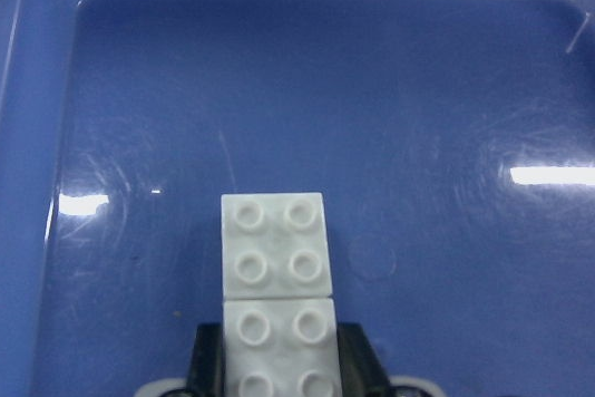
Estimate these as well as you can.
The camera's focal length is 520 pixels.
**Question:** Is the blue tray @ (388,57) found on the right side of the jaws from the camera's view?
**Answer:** yes

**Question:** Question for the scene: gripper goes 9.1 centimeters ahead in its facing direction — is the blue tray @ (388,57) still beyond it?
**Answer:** no

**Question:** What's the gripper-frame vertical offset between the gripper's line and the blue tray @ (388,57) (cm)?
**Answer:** That's 9.7 centimeters up, gripper frame.

